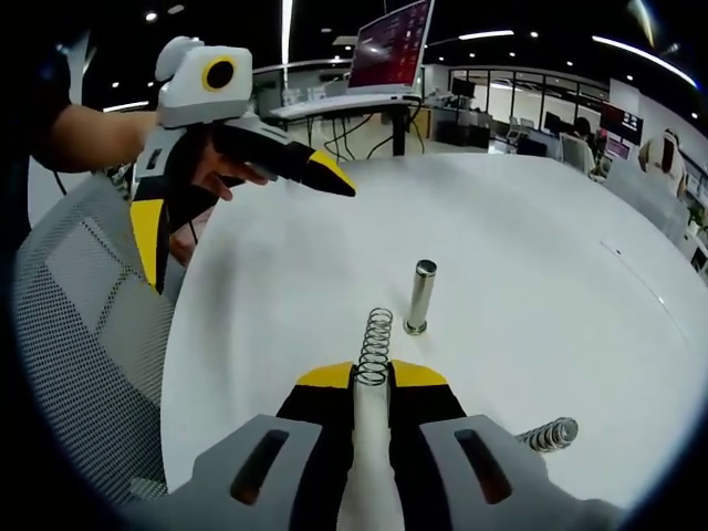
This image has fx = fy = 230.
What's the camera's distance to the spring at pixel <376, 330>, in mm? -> 162 mm
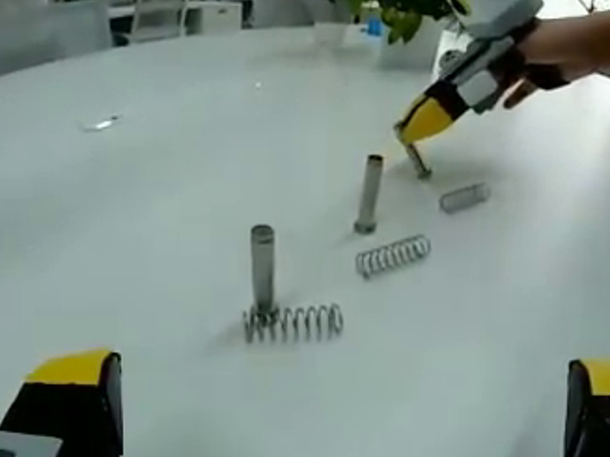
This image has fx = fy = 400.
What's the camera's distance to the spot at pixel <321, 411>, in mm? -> 167 mm
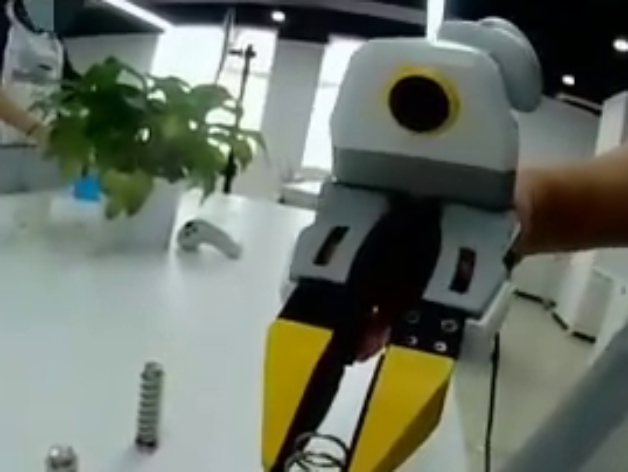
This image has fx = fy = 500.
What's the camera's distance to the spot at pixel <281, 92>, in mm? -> 5529 mm
